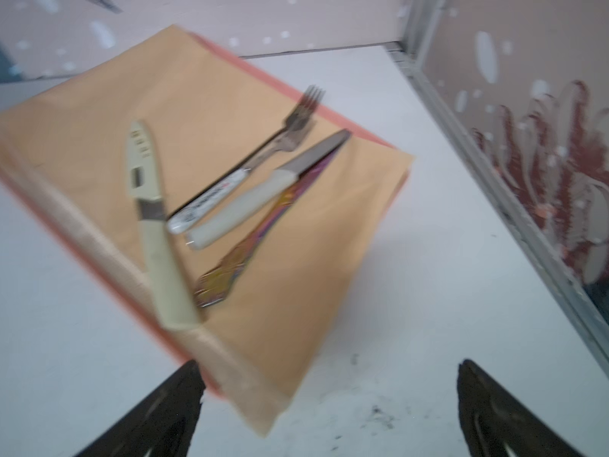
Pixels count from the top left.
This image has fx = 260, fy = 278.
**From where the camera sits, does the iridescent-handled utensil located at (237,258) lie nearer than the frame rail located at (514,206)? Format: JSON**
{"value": true}

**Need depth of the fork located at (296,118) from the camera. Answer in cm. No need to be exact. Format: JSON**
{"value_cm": 31}

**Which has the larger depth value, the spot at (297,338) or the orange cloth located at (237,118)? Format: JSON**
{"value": "orange cloth located at (237,118)"}

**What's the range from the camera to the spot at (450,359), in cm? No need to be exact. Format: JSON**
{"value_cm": 20}

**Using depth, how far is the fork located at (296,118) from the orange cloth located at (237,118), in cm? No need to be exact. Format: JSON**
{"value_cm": 7}

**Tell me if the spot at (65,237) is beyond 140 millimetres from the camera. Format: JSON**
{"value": true}

